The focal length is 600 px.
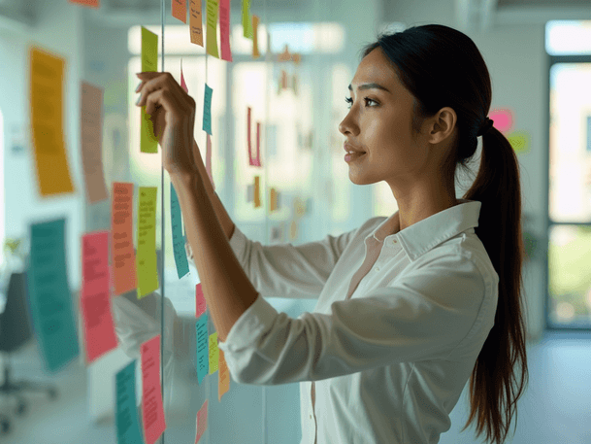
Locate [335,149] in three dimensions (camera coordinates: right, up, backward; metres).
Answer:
(0.29, 0.53, -4.31)

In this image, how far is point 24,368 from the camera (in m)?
0.54

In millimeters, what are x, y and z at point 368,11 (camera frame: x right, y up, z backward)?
(661, 1910, -5385)

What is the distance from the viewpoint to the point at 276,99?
2038 millimetres

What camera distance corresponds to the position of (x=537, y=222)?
6114 mm

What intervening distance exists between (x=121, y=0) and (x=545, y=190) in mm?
6059

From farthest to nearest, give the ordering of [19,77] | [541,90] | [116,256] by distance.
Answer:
[541,90]
[116,256]
[19,77]

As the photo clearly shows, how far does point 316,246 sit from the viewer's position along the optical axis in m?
1.44

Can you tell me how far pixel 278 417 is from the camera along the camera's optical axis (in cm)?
204

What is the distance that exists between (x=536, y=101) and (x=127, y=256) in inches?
237

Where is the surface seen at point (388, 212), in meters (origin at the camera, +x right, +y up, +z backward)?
(0.99, 0.10, -6.30)

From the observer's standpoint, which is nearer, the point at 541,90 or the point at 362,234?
the point at 362,234

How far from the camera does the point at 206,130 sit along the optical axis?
3.94ft

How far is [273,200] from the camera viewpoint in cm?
198

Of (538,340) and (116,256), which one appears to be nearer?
(116,256)

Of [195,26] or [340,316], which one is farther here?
[195,26]

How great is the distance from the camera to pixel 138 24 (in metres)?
0.80

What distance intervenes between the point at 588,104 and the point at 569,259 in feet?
5.48

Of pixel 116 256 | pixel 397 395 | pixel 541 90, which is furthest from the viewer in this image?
pixel 541 90

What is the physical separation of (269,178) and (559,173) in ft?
17.2

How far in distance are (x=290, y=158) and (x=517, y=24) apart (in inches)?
182

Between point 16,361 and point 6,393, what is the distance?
35 millimetres

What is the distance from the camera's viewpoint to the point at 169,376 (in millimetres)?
980
